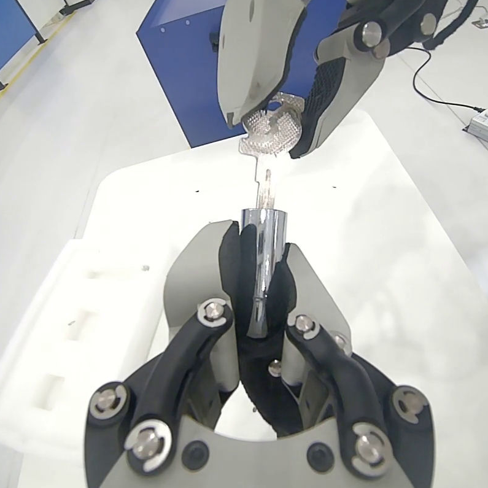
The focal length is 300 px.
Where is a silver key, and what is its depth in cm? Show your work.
Pixel: (272, 130)
Edges: (239, 145), (287, 153)
Apparent size = √((287 − 239)² + (153 − 145)²) = 49 px
True size ≈ 1.9 cm
Distance from the camera = focal length × true size ÷ apparent size = 300 × 1.9 ÷ 49 = 11.6 cm
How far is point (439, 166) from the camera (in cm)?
127.2
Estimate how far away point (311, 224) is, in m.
0.46
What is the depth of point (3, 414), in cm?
34.3
